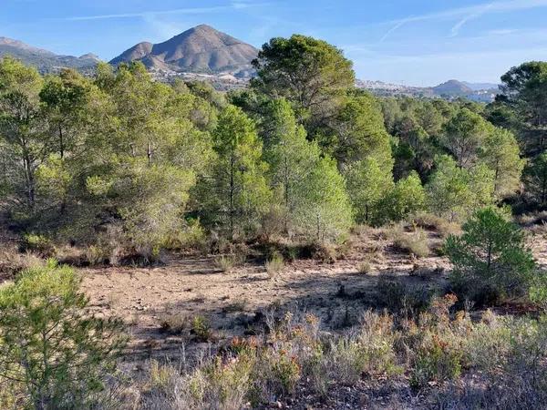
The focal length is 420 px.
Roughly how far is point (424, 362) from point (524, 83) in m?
42.5

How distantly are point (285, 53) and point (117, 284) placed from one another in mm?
13749

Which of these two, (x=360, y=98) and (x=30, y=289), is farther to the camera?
(x=360, y=98)

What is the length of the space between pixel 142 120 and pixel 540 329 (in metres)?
12.0

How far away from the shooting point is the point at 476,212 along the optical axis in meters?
9.13

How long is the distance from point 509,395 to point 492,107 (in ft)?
171

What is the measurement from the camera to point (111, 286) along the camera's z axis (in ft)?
36.9

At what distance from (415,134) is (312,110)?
22581 mm

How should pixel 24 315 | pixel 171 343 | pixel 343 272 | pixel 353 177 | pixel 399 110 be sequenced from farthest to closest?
pixel 399 110, pixel 353 177, pixel 343 272, pixel 171 343, pixel 24 315

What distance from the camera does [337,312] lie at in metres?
9.17

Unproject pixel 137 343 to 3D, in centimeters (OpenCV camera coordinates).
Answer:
(-265, 270, 809)

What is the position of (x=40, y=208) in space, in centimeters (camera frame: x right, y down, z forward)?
(-787, 11, 1406)

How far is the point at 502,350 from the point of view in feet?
15.9

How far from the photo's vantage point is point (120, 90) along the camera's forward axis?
1346 cm

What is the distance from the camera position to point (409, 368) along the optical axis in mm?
5227

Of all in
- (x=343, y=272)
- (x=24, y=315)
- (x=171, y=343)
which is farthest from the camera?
(x=343, y=272)

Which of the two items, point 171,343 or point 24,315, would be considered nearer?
point 24,315

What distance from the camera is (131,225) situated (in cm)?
1306

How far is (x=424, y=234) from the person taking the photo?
1467cm

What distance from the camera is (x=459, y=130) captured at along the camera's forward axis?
3005 centimetres

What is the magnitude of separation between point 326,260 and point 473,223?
5.03m

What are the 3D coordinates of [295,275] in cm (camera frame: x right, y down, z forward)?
(63, 201, 1182)

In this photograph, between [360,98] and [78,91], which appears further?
[360,98]
